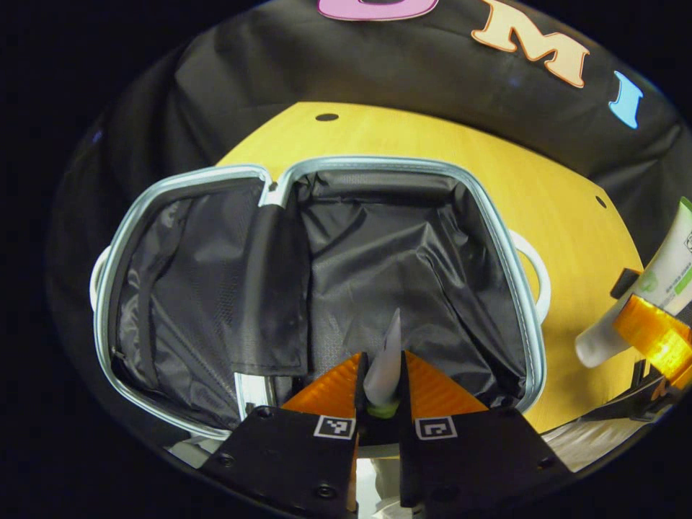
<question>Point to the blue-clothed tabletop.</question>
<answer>Not visible.</answer>
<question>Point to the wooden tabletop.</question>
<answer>(429, 145)</answer>
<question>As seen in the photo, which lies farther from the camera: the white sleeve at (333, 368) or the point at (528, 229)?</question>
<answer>Not in this picture.</answer>
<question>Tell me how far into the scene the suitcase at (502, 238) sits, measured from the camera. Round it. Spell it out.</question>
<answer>Nineteen centimetres.</answer>
